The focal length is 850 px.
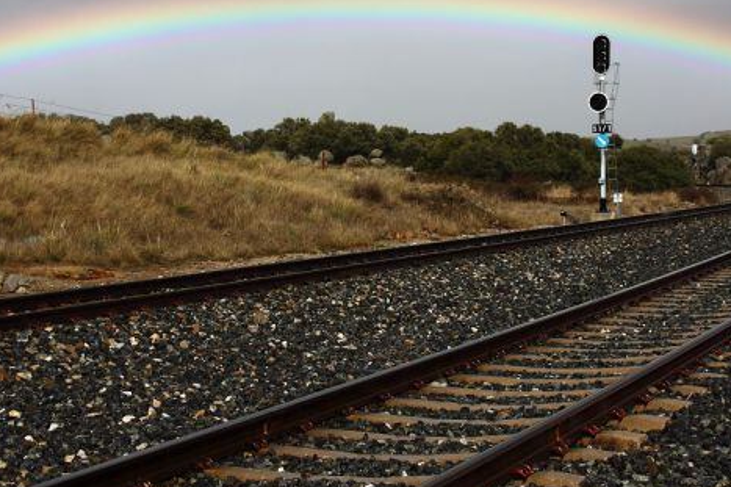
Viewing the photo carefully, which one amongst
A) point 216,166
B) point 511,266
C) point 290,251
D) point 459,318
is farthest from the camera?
point 216,166

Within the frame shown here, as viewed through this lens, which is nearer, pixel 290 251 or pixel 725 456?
pixel 725 456

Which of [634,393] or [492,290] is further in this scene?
[492,290]

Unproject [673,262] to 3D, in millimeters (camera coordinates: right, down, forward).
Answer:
(5794, 360, 15603)

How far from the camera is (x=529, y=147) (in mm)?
48558

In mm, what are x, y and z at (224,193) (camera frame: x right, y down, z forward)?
(-3590, -1298, 21899)

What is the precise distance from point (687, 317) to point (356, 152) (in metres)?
41.6

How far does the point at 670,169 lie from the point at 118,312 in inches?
1656

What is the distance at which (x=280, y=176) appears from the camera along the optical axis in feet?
93.7

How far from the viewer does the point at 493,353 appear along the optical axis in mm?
8482

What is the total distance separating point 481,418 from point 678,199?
34.0m

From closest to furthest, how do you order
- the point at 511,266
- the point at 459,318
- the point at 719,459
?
the point at 719,459
the point at 459,318
the point at 511,266

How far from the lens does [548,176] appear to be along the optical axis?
44.5 m

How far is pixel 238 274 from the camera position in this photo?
1280 centimetres

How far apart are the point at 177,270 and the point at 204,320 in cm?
574

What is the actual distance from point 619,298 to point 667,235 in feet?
31.9

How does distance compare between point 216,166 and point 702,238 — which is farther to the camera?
point 216,166

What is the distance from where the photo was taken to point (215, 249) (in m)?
17.2

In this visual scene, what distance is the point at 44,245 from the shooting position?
15504 millimetres

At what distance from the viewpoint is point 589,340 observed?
30.0 ft

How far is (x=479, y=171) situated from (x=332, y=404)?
35855 millimetres

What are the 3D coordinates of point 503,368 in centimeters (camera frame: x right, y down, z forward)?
(131, 118, 806)

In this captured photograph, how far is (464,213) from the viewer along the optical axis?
24.8 meters
